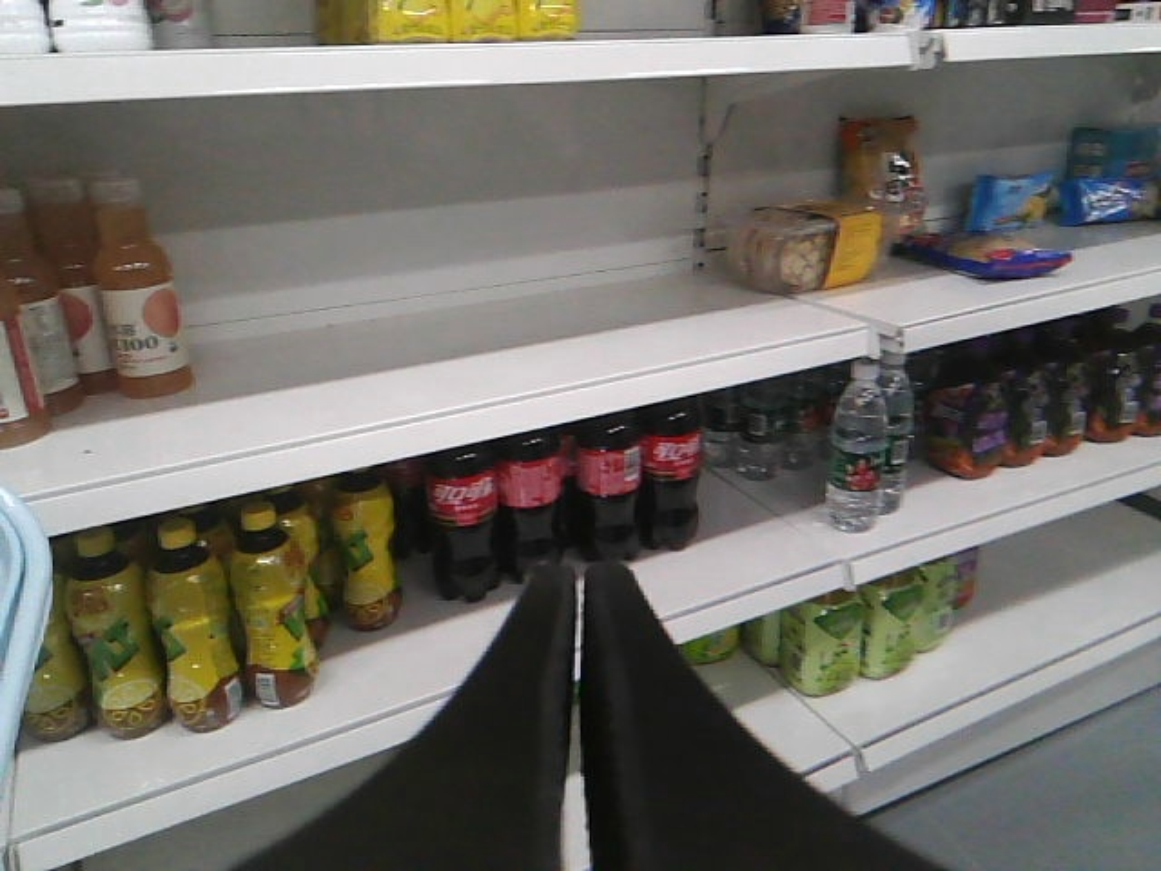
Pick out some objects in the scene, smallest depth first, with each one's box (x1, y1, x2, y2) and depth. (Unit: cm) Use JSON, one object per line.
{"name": "orange sauce bottle", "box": [0, 189, 85, 416], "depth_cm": 77.5}
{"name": "yellow mustard bottle", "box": [65, 526, 167, 739], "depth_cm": 79.1}
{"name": "yellow mustard bottle", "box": [149, 517, 243, 731], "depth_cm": 79.8}
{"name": "orange sauce bottle", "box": [27, 176, 118, 394], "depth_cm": 80.5}
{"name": "orange sauce bottle", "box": [89, 178, 194, 399], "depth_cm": 81.0}
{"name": "yellow mustard bottle", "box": [230, 501, 317, 708], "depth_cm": 81.8}
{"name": "yellow mustard bottle", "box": [24, 537, 89, 742], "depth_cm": 82.8}
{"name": "yellow mustard bottle", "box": [267, 486, 330, 650], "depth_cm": 86.7}
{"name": "yellow mustard bottle", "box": [332, 470, 403, 631], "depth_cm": 92.9}
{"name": "dark cola bottle", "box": [426, 445, 499, 601], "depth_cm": 96.8}
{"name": "dark cola bottle", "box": [495, 430, 562, 581], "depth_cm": 99.7}
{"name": "dark cola bottle", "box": [571, 412, 642, 561], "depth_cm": 102.1}
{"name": "dark cola bottle", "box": [637, 399, 702, 550], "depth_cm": 109.1}
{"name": "clear water bottle", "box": [825, 357, 887, 532], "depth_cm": 109.7}
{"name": "clear water bottle", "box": [878, 352, 914, 514], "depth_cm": 111.8}
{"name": "clear water bottle", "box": [735, 379, 780, 481], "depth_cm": 130.1}
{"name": "clear water bottle", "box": [702, 387, 742, 468], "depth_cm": 131.6}
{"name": "blue snack bag", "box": [965, 172, 1054, 232], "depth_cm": 139.6}
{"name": "blue snack bag", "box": [1059, 178, 1157, 227], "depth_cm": 143.9}

